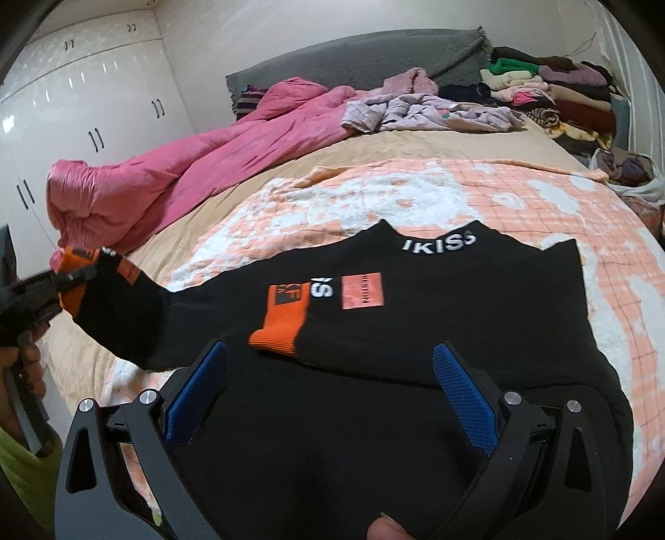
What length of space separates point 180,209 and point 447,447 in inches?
34.66

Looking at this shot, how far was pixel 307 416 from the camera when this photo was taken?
0.181m

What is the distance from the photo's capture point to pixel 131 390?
0.767ft

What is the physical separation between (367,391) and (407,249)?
0.179 meters

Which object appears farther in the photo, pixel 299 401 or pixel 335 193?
pixel 335 193

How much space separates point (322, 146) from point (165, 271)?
65.8cm

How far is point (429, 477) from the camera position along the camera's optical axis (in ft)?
0.402

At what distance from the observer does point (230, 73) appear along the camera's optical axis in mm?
1727

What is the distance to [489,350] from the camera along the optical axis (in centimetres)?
17.6

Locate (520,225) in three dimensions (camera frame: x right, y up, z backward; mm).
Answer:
(280, 70, -295)

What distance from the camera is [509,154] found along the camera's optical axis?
1.649 ft

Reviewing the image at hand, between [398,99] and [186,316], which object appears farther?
[398,99]

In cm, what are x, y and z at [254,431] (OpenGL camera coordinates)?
(-6.4, -13.2, -17.6)

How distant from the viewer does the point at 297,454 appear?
15.8 centimetres

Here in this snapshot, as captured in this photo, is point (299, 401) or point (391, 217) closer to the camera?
point (299, 401)

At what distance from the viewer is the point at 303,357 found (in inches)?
8.28

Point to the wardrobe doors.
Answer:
[86,105]

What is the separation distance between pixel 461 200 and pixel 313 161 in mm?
489
